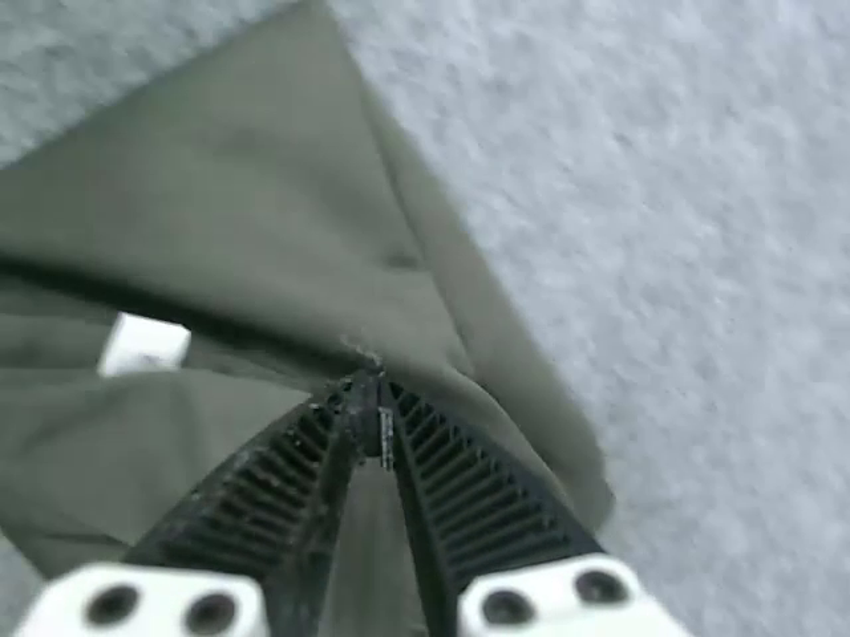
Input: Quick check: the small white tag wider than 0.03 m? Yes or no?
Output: no
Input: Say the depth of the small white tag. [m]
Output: Somewhere near 0.153 m.
